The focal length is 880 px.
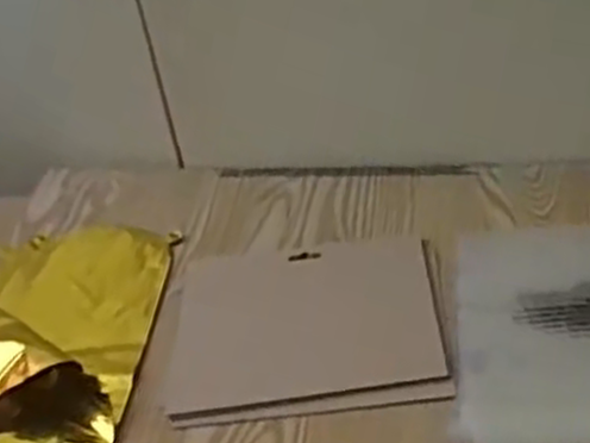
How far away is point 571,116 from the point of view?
2.573 ft

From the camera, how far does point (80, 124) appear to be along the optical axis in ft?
3.067

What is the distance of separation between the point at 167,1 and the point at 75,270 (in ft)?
0.811

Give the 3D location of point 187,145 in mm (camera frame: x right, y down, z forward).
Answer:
(-101, -74, 886)

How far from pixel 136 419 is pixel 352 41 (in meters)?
0.390

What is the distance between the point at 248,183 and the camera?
86.3 centimetres

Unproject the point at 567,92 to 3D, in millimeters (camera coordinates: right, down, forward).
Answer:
(250, -119, 775)

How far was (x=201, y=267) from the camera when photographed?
29.56 inches

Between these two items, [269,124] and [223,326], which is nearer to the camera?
[223,326]

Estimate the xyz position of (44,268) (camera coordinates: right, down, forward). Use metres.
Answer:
(-0.201, 0.038, 0.777)

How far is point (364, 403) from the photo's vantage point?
617 millimetres

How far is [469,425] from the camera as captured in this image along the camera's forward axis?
582mm

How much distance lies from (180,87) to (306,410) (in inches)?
14.42

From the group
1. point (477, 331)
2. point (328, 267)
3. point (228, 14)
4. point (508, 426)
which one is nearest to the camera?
point (508, 426)

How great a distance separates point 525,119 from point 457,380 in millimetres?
300

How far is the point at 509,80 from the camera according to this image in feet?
2.607

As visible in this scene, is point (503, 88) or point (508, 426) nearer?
point (508, 426)

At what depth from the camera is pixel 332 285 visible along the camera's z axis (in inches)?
28.25

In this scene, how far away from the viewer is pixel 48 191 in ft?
2.906

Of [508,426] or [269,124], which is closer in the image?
[508,426]

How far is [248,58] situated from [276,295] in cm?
24.5

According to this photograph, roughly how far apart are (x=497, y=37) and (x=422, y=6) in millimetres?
74

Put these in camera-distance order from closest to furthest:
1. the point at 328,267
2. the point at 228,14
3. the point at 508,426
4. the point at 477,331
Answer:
the point at 508,426 < the point at 477,331 < the point at 328,267 < the point at 228,14
